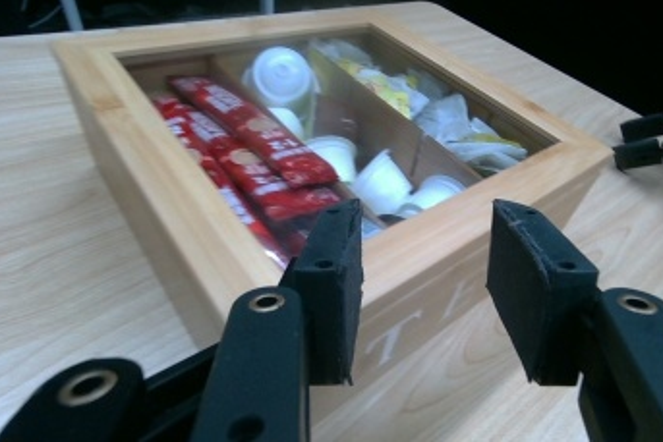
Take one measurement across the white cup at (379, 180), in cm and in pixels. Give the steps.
Real size ≈ 3.0 cm
Edges: (365, 165), (400, 201)
Size in pixels = sqrt((400 - 365)^2 + (201 - 165)^2) = 50 px
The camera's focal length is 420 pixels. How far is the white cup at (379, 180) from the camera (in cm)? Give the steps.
Depth = focal length * real size / size in pixels = 420 * 3.0 / 50 = 25.2 cm
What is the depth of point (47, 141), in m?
0.291
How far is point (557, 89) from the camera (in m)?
0.520
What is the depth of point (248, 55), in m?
0.279
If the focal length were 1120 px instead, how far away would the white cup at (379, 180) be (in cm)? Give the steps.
Depth = focal length * real size / size in pixels = 1120 * 3.0 / 50 = 67.2 cm
